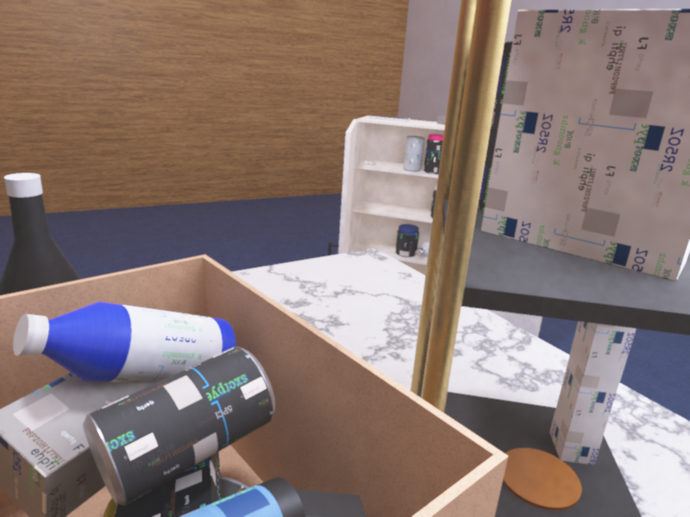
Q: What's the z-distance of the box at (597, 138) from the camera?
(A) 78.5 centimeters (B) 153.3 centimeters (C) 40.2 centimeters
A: (C)
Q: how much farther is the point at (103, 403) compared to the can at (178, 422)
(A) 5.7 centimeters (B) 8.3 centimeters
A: (A)
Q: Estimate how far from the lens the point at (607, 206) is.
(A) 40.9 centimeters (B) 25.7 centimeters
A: (A)
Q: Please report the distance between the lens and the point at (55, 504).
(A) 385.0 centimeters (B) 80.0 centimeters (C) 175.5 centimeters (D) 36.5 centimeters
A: (D)
